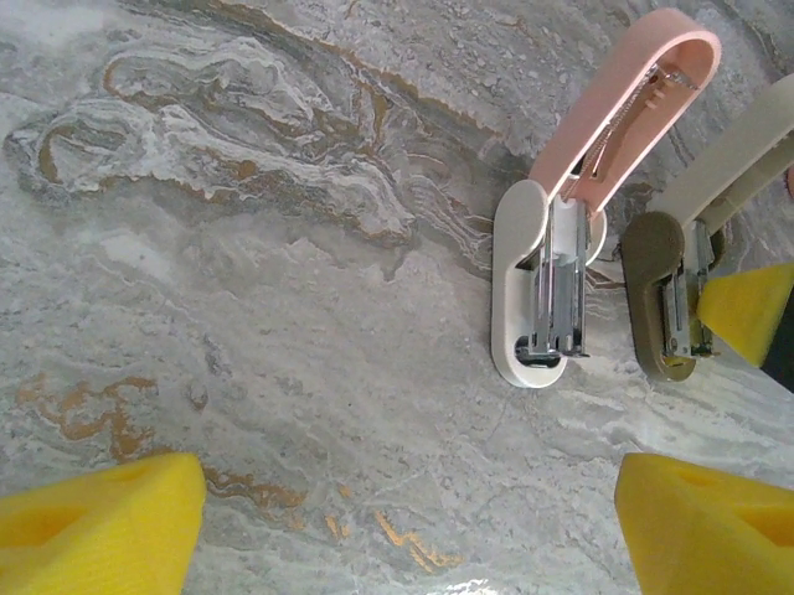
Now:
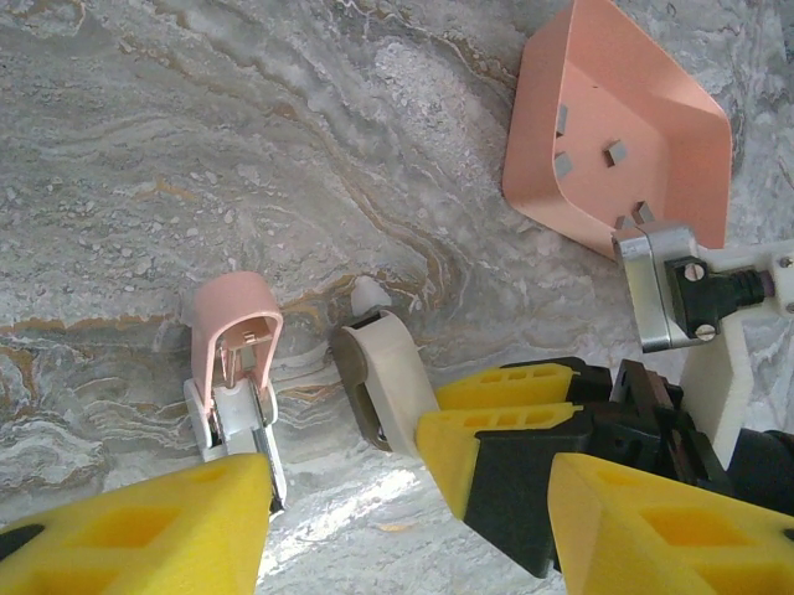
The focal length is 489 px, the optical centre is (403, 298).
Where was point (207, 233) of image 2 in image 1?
[544, 82]
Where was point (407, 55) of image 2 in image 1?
[721, 23]
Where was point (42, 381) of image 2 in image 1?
[388, 131]
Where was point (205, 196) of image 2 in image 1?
[549, 51]
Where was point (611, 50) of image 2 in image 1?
out of view
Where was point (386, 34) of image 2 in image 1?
[708, 1]
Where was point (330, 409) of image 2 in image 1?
[610, 308]
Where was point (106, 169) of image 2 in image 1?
out of view
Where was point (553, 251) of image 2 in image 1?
out of view
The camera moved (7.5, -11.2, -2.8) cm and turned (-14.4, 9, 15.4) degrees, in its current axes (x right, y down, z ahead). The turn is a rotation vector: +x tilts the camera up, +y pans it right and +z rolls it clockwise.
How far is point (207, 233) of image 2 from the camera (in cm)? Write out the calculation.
Match in image 1: (544, 82)
Lens distortion: small
With the camera's turn undone = (544, 82) rotated by (14.4, -9, -15.4) degrees = (393, -103)
Shift in y = -103 - 233 = -336 px
Pixels from centre = -103 - 298 = -401 px
Depth = (focal length * move down - pixels from centre * move ahead) / shift = (489 * (-11.2) - (-401) * (-2.8)) / (-336) = (-5476.8 - 1122.8) / (-336) = -6599.6 / (-336) = 19.6 cm
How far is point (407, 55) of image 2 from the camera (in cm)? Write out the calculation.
Match in image 1: (721, 23)
Lens distortion: small
With the camera's turn undone = (721, 23) rotated by (14.4, -9, -15.4) degrees = (567, -217)
Shift in y = -217 - 55 = -272 px
Pixels from centre = -217 - 298 = -515 px
Depth = (focal length * move down - pixels from centre * move ahead) / shift = (489 * (-11.2) - (-515) * (-2.8)) / (-272) = (-5476.8 - 1442) / (-272) = -6918.8 / (-272) = 25.4 cm
